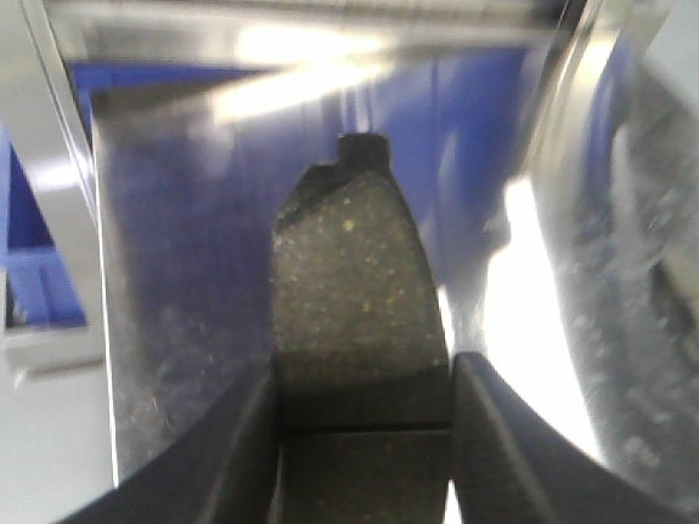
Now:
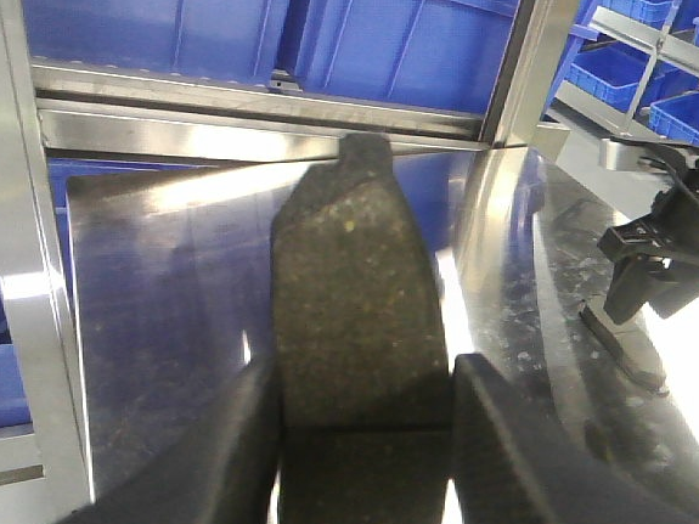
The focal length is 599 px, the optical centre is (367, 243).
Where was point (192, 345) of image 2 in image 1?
[220, 303]
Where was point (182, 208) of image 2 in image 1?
[216, 127]
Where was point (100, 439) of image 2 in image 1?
[123, 413]
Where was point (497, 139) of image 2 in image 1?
[583, 21]
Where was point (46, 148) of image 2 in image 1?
[65, 57]
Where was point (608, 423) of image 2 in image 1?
[668, 409]
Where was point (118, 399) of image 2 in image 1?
[143, 366]
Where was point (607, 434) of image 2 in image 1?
[665, 422]
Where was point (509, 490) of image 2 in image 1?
on the gripper
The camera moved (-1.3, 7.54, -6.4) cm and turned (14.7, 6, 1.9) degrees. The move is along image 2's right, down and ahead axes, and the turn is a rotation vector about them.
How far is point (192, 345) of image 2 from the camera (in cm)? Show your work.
Same point in image 1: (220, 303)
Lens distortion: small
Corrected for the turn = (220, 303) rotated by (-14.7, -6, -1.9) degrees = (144, 478)
Disparity in y = 478 - 345 = 133 px
Pixels from centre = 478 - 243 = 235 px
Depth = (focal length × move down - pixels from centre × move ahead) / disparity = (599 × 7.54 - 235 × (-6.4)) / 133 = (4516.46 - (-1504)) / 133 = 6020.46 / 133 = 45.3 cm
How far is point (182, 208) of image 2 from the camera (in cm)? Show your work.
Same point in image 1: (216, 127)
Lens distortion: small
Corrected for the turn = (216, 127) rotated by (-14.7, -6, -1.9) degrees = (149, 287)
Disparity in y = 287 - 208 = 79 px
Pixels from centre = 287 - 243 = 44 px
Depth = (focal length × move down - pixels from centre × move ahead) / disparity = (599 × 7.54 - 44 × (-6.4)) / 79 = (4516.46 - (-281.6)) / 79 = 4798.06 / 79 = 60.7 cm
